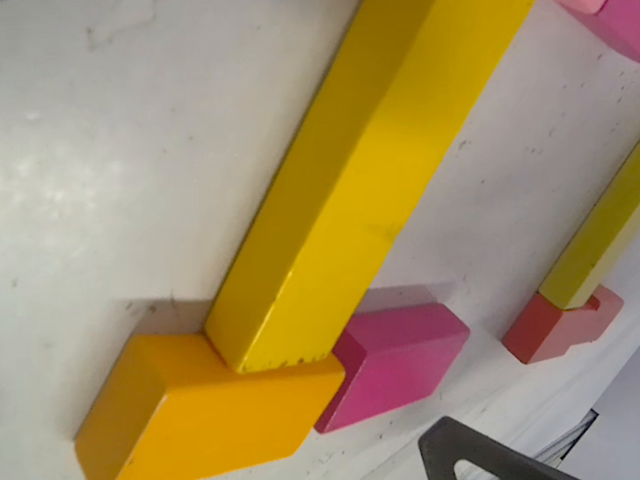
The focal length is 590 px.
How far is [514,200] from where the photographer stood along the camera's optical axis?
20.5 cm

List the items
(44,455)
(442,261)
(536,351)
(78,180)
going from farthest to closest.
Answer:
(536,351), (442,261), (44,455), (78,180)

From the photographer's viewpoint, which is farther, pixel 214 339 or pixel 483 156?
pixel 483 156

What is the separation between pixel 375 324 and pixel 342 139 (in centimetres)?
7.8

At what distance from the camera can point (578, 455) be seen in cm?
78.6

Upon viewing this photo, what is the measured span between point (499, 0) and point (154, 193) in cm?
7.0

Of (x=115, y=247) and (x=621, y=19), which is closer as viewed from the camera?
(x=115, y=247)

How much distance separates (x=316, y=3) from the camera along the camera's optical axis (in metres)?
0.099

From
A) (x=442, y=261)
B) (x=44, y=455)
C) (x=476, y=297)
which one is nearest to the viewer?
(x=44, y=455)

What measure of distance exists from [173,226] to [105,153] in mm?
22

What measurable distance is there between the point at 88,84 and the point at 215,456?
0.086m

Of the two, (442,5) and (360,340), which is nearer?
(442,5)

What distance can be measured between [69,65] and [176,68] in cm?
1.6

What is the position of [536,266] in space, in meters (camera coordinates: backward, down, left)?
(-0.264, 0.010, -0.094)

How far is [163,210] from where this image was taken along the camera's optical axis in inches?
4.08

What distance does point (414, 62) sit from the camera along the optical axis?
0.100 m

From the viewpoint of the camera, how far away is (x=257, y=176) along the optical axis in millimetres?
114

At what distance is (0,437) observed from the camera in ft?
0.363

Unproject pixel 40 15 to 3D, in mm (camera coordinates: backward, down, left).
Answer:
(-71, -26, 35)

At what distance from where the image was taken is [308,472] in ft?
0.740

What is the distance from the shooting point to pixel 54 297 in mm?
100

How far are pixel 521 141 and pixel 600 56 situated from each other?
0.115 feet

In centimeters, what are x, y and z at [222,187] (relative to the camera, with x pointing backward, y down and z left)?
(-11.0, -0.9, 1.8)
